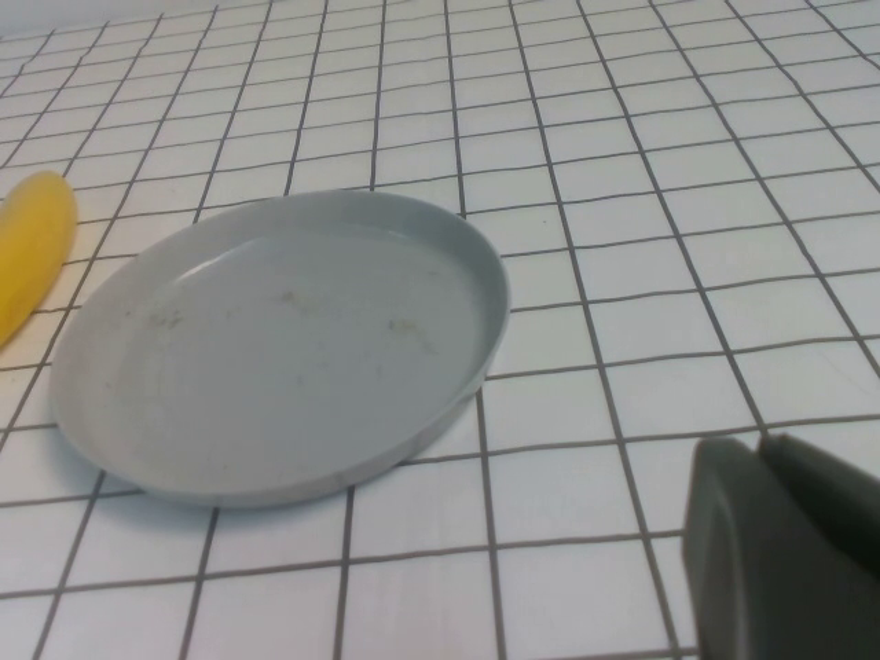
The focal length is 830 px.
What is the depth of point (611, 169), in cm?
43.1
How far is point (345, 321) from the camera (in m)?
0.367
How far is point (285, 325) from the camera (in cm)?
37.1
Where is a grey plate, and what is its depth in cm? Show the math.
Location: (275, 344)
Edges: (49, 402), (508, 300)
Apparent size = sqrt((508 - 49)^2 + (402 - 300)^2) = 470 px
Physical size ≈ 18.8 cm
Depth = focal length * physical size / apparent size = 830 * 18.8 / 470 = 33.2 cm
